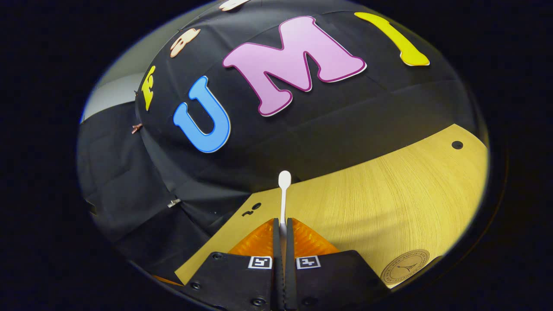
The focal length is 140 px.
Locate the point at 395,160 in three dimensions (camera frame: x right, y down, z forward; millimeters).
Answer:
(372, 1, 316)

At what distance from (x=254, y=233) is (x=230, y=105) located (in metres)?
0.459

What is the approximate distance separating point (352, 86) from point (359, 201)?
0.352 metres

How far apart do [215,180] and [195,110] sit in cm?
40.5

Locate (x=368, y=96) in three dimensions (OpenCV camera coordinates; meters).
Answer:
(0.262, -0.204, 0.296)

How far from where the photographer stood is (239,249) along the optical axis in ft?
0.263

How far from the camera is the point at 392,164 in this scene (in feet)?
1.026

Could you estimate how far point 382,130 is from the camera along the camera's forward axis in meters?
0.337

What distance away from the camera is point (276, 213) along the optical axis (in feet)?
1.503

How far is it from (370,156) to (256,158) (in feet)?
1.401

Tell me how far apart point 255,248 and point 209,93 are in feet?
1.781

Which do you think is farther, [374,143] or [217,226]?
[217,226]

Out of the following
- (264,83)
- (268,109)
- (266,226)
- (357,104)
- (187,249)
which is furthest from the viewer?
(187,249)

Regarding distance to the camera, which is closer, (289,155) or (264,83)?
(264,83)

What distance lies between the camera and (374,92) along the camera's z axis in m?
0.279

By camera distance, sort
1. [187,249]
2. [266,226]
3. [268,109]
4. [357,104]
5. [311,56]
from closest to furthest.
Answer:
[266,226] < [311,56] < [357,104] < [268,109] < [187,249]

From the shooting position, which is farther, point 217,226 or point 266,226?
point 217,226

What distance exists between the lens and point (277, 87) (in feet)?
1.185

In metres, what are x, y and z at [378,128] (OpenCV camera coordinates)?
(0.318, -0.109, 0.339)

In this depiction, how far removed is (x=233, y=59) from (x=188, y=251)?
49.31 inches

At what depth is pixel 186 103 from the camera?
18.11 inches

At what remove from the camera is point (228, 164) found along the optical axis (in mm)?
595

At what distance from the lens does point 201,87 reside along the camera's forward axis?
16.00 inches
